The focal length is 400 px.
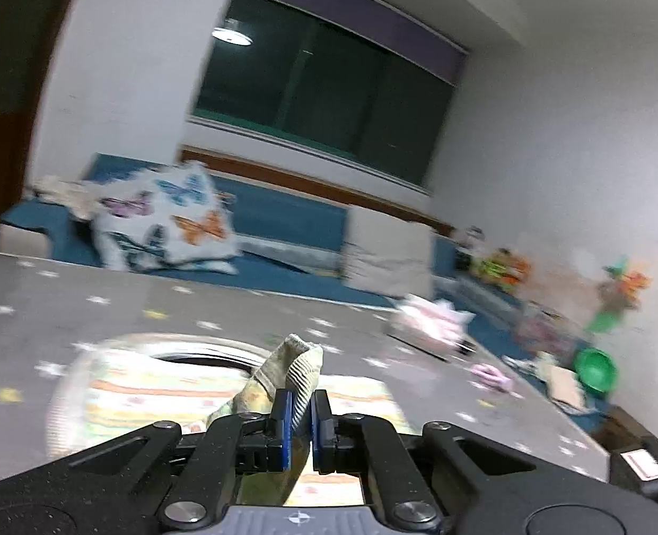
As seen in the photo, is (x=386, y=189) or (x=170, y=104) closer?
(x=170, y=104)

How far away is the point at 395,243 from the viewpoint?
2236mm

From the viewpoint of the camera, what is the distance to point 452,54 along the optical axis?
2978 mm

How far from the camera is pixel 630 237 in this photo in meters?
1.672

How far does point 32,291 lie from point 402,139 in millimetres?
3091

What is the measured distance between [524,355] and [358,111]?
83.27 inches

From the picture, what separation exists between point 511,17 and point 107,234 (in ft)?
9.856

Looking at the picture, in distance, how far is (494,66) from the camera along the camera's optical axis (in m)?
2.731

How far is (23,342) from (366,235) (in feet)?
6.367

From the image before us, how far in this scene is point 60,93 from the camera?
4.824 ft

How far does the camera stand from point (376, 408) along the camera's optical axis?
430 millimetres

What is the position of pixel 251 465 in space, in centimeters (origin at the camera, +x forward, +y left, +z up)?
(9.4, 2.0, -5.2)

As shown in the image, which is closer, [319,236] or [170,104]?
[170,104]

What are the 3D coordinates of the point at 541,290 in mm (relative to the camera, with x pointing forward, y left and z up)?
(2176, -1309, -112)

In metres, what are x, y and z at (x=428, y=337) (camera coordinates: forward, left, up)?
(0.658, -0.172, -0.117)

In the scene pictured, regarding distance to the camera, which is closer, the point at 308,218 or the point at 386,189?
the point at 308,218

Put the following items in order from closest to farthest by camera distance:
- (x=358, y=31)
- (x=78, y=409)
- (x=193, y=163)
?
(x=78, y=409), (x=193, y=163), (x=358, y=31)

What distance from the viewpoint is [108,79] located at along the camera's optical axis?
1562 millimetres

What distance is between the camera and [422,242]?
7.688 ft

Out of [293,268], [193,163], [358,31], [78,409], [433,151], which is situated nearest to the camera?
[78,409]

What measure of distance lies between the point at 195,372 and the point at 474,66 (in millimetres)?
3455

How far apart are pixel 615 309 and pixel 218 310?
6.737 feet

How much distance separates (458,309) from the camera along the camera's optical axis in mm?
2317
